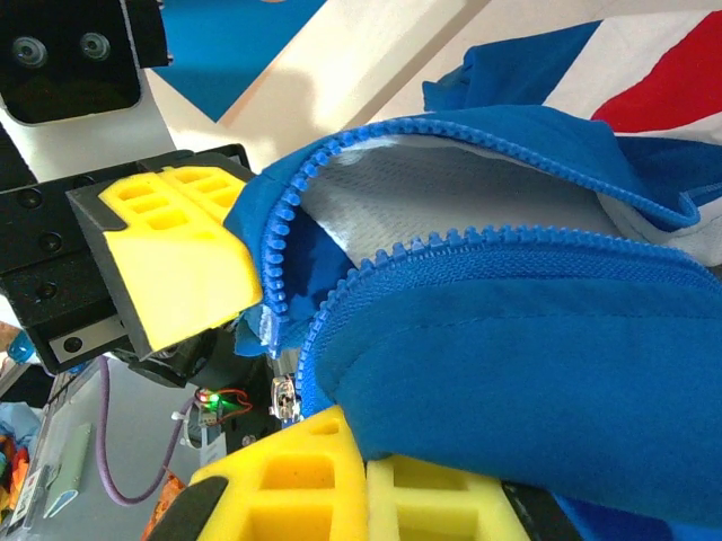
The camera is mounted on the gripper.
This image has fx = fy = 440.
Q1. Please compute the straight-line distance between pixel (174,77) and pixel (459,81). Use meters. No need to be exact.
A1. 0.37 m

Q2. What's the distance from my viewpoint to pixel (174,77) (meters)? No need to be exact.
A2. 0.57 m

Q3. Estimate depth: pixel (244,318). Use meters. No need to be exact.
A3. 0.12 m

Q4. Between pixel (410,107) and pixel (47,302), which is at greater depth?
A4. pixel (410,107)

